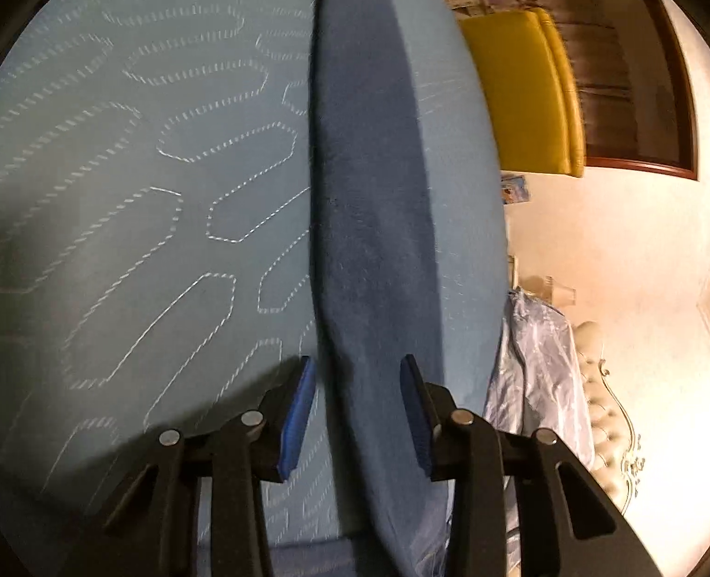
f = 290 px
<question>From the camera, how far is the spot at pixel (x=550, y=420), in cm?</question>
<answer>That's 74.2 centimetres.</answer>
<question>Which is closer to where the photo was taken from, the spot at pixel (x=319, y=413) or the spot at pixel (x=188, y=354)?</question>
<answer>It looks like the spot at pixel (x=188, y=354) is nearer.</answer>
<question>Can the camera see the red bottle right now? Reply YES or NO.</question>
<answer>NO</answer>
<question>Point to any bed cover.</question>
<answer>(x=153, y=221)</answer>
